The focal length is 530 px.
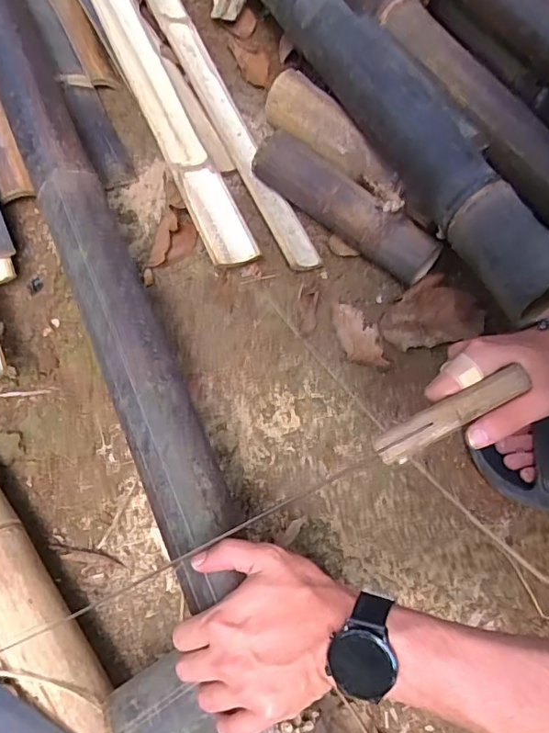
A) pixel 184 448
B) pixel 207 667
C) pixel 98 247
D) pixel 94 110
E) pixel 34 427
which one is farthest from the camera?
pixel 94 110

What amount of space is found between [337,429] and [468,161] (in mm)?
288

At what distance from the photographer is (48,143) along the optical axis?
525mm

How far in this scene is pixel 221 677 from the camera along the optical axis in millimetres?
321

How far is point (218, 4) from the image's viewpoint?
0.752m

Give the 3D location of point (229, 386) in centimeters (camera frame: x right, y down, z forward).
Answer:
(-5.0, 2.4, 58.2)

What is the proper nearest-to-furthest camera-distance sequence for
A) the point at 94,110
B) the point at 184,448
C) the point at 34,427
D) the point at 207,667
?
1. the point at 207,667
2. the point at 184,448
3. the point at 34,427
4. the point at 94,110

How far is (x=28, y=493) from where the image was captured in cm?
53.8

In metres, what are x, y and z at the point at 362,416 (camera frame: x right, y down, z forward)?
(0.097, 0.057, 0.573)

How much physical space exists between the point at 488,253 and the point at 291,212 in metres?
0.252

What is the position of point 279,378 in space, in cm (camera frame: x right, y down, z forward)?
(0.6, 1.6, 58.0)

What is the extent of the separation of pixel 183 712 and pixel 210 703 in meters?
0.074

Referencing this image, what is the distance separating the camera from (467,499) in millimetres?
536

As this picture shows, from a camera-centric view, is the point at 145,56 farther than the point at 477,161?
Yes

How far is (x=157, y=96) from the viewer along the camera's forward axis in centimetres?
67.3

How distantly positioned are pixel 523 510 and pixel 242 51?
671 millimetres

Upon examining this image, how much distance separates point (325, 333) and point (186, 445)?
245mm

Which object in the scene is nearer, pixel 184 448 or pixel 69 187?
pixel 184 448

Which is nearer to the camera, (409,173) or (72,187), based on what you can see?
(72,187)

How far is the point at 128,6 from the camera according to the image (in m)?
0.750

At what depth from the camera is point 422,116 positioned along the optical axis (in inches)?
21.32

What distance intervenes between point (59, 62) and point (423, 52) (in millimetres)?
441

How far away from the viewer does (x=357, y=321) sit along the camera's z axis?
60.6 cm
